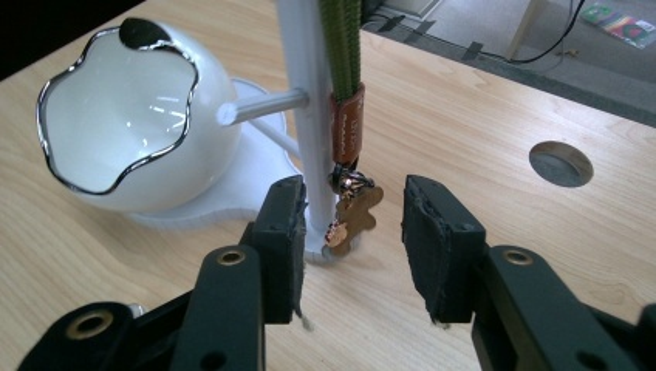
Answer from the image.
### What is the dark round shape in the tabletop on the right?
It is a round hole cut through the table.

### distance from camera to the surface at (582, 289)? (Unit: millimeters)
225

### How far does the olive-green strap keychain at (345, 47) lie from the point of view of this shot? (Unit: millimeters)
99

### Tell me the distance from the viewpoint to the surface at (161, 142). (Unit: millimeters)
275

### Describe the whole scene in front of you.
Your two dark gripper fingers are open above a light wood-grain table. Between them is a white stand with pegs, with a green strap and a brown charm hanging beside its post. A shiny white vessel with a wavy, silver-edged rim is next to the stand, and there is a round hole in the table on the right.

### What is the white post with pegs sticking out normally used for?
Hanging things, such as mugs

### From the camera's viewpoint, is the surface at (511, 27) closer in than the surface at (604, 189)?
nope

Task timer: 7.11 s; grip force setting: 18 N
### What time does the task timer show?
7.11 s

